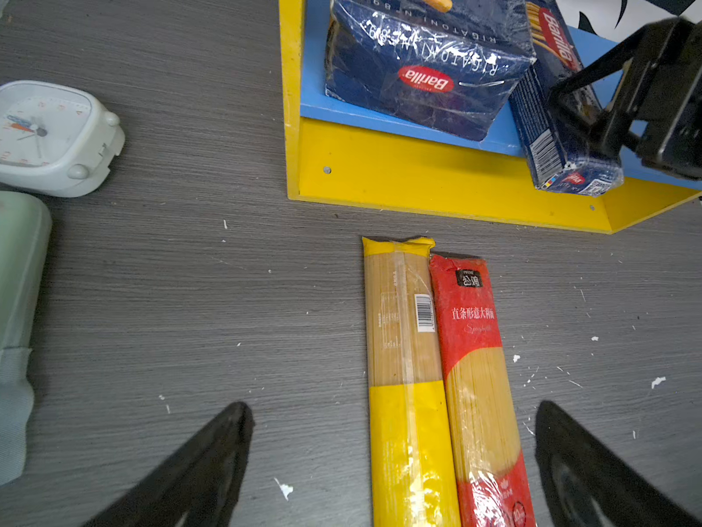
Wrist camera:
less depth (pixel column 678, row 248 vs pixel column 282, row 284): pixel column 282, row 284
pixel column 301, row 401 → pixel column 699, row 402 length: 55.9 centimeters
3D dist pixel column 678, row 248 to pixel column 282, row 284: 67.4 centimeters
